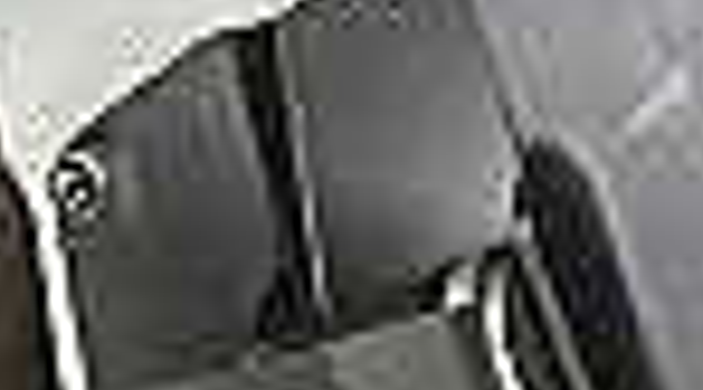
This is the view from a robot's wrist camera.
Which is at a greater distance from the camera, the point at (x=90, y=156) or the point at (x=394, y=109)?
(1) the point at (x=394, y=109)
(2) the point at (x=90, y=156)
(2)
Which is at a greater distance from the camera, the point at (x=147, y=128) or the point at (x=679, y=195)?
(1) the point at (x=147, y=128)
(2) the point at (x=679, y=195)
(1)
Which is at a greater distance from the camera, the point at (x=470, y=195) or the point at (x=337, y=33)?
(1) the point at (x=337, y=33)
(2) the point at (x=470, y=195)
(1)
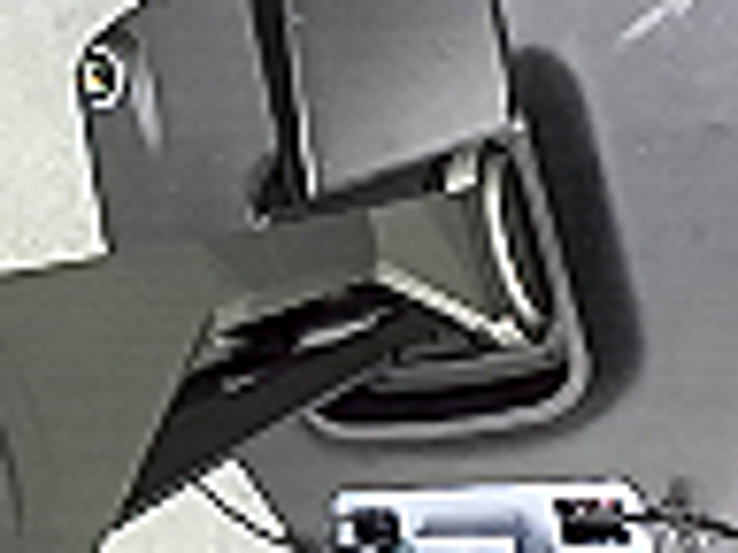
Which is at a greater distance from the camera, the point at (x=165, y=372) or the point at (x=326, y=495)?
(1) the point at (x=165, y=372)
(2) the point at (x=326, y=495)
(2)
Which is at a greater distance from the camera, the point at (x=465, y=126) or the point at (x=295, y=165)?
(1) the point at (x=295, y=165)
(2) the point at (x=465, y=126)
(1)
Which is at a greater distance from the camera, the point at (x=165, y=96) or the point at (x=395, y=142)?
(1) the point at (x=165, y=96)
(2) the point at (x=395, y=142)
(1)
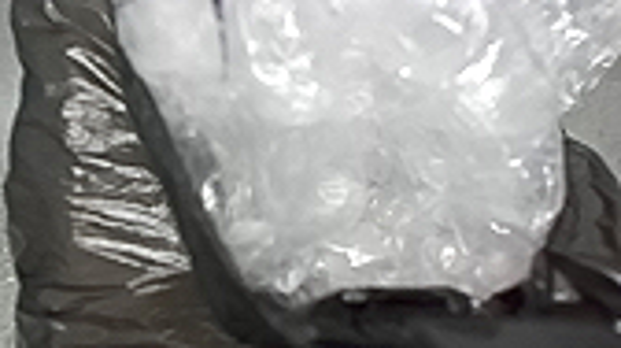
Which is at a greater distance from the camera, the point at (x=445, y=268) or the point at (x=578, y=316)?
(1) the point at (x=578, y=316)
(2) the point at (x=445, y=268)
(2)
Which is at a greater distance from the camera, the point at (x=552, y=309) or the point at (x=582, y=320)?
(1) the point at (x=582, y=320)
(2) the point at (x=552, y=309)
(2)
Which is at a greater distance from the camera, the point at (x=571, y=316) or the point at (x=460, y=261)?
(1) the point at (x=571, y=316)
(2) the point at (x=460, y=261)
(2)
